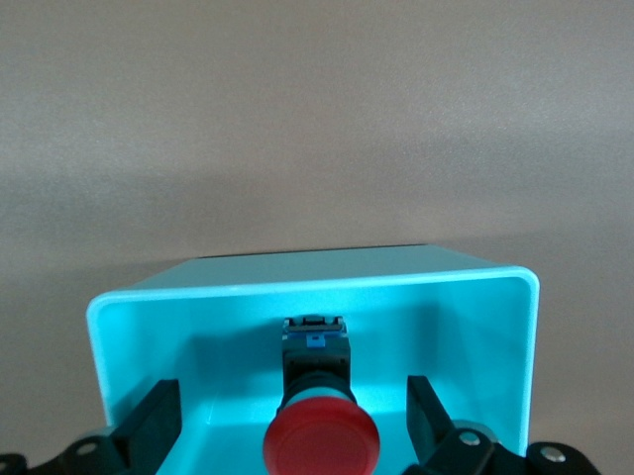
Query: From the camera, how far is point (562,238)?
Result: about 19.8 centimeters
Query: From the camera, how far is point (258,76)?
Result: about 17.3 centimeters
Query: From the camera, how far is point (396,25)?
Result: about 17.3 centimeters
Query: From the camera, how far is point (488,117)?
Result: about 18.4 centimeters
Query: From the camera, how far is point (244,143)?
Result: about 17.8 centimeters
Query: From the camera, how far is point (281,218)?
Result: about 18.6 centimeters
